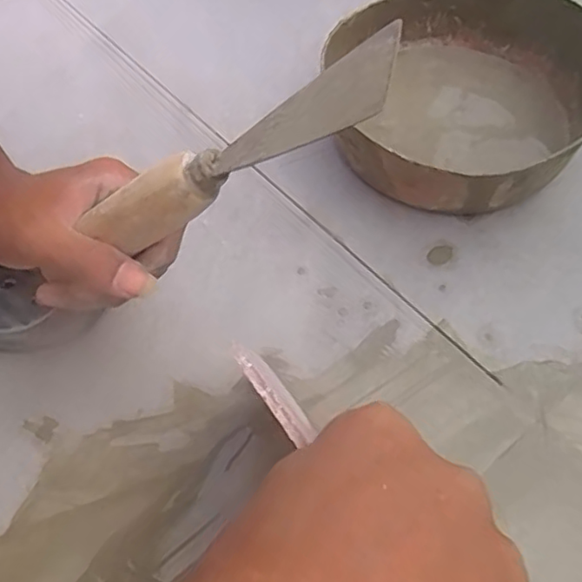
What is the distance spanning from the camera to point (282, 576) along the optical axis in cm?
15.4

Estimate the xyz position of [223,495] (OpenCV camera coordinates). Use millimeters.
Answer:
(-36, 103, 343)

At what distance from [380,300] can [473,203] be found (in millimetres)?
86

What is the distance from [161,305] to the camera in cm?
39.7

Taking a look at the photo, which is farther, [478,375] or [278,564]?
[478,375]

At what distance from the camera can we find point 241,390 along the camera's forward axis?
371mm

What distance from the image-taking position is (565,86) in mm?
460

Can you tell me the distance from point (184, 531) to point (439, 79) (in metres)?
0.361

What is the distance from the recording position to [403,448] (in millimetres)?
193

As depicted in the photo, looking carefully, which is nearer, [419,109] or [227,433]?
[227,433]

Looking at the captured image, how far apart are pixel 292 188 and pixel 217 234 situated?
0.212 ft

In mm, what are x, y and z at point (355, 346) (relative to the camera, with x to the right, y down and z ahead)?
(37, 31, 391)

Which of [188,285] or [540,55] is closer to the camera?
[188,285]

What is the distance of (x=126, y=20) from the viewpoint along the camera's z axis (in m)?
0.543

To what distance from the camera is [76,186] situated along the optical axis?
1.054ft

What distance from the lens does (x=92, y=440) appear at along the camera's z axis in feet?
1.176

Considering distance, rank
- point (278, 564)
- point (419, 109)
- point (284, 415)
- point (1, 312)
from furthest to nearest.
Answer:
point (419, 109), point (1, 312), point (284, 415), point (278, 564)

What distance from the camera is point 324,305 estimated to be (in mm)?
403

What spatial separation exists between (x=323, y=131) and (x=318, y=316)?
0.187 meters

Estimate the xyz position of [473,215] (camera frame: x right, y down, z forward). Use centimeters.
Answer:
(12.0, -5.2, 43.5)

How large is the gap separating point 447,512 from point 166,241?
7.67 inches

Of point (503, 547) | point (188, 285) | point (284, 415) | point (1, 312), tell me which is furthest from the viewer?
point (188, 285)

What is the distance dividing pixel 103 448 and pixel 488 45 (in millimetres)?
405
